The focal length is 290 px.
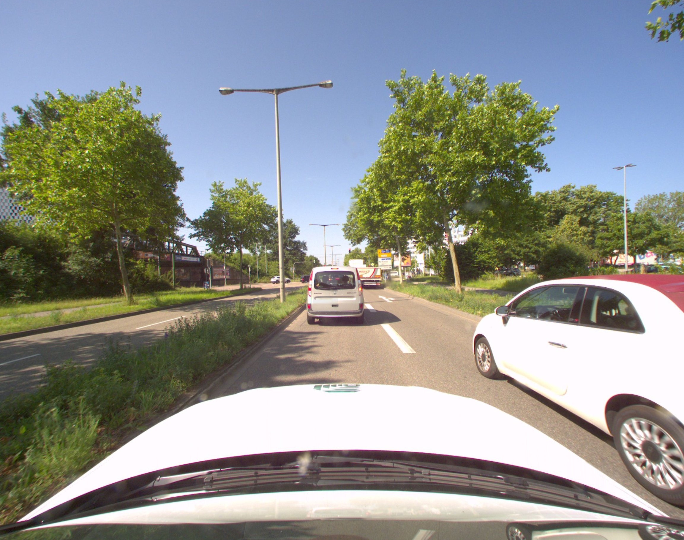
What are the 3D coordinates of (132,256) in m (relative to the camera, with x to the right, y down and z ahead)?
(-20.54, -1.27, 27.53)

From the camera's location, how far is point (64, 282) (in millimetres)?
24161

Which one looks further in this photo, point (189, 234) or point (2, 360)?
point (189, 234)

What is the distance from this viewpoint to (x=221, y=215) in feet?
98.5

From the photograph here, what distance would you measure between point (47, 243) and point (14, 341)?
85.0 ft

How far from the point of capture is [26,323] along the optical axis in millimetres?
9656

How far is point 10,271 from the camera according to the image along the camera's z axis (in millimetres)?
20585

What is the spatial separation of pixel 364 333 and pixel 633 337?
5.54 metres

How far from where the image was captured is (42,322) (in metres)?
9.96

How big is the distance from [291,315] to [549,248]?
740 inches

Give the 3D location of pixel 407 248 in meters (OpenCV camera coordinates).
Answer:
(9.91, -3.15, 44.37)

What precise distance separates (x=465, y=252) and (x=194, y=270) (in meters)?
54.0

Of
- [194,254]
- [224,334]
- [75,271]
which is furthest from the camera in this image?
[194,254]

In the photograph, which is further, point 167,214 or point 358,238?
point 358,238

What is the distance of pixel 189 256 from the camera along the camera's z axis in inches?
2290

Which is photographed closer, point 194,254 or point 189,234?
point 189,234

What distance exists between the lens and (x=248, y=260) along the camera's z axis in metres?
74.8

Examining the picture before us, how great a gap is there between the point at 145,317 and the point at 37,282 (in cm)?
1757

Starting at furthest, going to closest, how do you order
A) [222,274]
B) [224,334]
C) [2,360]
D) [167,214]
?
[222,274], [167,214], [2,360], [224,334]

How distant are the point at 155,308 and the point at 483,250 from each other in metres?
30.1

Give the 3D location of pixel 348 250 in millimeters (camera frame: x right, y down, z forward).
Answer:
(1082, -3377, 50185)

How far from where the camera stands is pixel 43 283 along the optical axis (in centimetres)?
2083

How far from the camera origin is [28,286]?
20.1 metres
